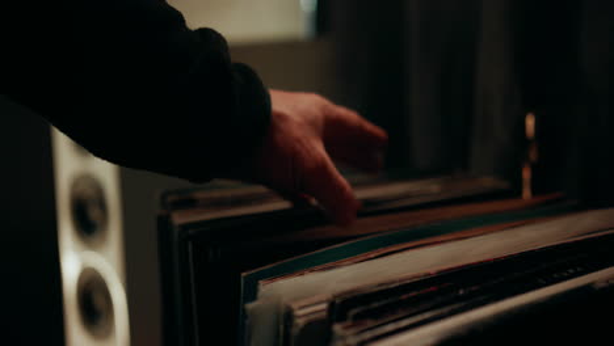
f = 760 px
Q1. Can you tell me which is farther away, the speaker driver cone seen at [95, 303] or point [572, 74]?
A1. speaker driver cone seen at [95, 303]

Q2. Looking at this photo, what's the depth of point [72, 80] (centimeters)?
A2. 84.4

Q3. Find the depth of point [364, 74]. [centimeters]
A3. 146.6

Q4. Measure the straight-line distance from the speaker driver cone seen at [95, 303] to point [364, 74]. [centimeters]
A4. 78.6

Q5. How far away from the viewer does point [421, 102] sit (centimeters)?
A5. 132.9

